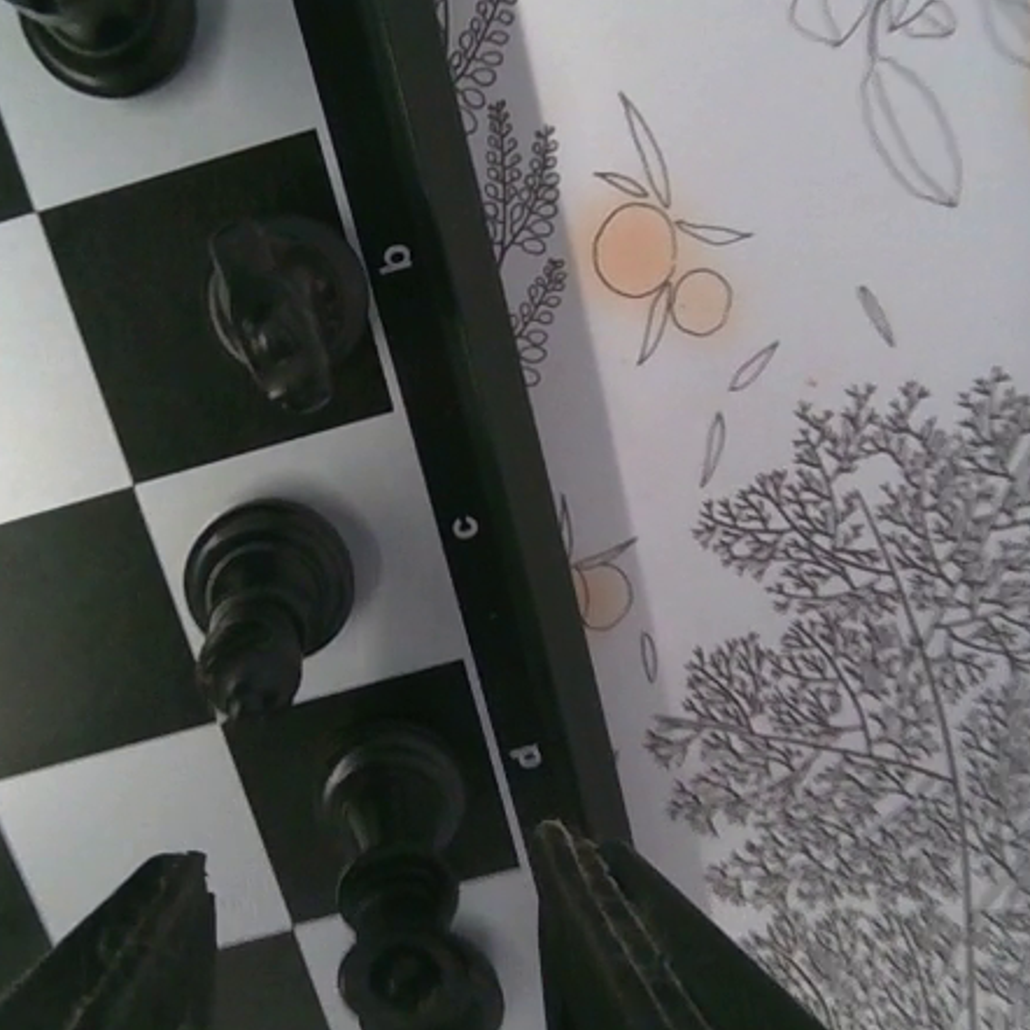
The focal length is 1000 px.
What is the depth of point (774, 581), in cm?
14.0
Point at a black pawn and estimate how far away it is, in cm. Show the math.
Position in the image: (110, 29)
Edges: (26, 39), (192, 39)
Apparent span = 192 - 26 = 166 px
Real span ≈ 1.6 cm
Distance = focal length · real span / apparent span = 1000 · 1.6 / 166 = 9.6 cm
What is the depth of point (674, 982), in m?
0.067
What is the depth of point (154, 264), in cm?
10.9
